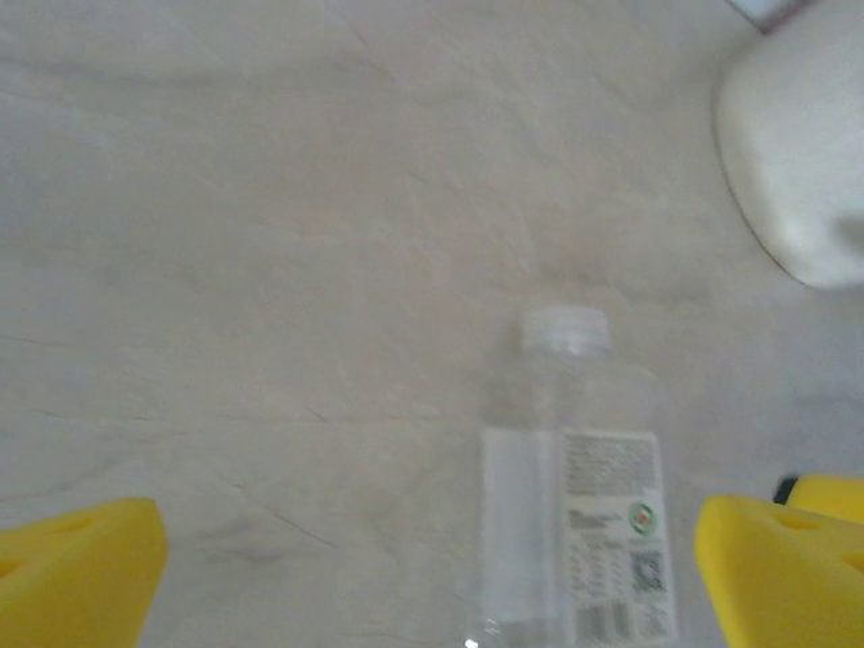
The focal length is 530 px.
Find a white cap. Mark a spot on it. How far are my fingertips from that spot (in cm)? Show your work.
Where the fingertips would meet: at (428, 526), depth ~ 9.3 cm
White cap: at (556, 330), depth ~ 28.9 cm
Ahead = object depth - fingertip depth = 28.9 - 9.3 = 19.6 cm
Right of the fingertips ~ 7.1 cm
Down from the fingertips ~ -3.3 cm
Total distance = sqrt(ahead**2 + right**2 + down**2) = sqrt(19.6**2 + 7.1**2 + (-3.3)**2) = 21.1 cm
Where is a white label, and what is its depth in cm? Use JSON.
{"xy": [618, 570], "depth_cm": 20.9}
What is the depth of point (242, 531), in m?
0.193
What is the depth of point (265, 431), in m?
0.205
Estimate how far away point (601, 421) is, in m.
0.293
